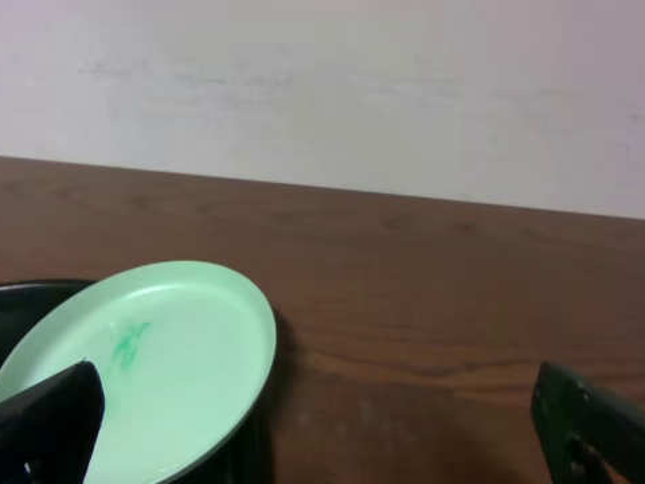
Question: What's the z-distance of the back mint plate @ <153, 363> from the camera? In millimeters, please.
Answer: roughly 294mm

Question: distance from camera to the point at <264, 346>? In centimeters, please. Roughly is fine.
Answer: roughly 29cm

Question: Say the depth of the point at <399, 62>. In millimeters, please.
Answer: roughly 516mm

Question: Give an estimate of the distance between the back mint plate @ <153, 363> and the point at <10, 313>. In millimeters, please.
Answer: roughly 156mm

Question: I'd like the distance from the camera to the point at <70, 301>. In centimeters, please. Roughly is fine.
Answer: roughly 32cm

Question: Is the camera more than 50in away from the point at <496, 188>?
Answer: no

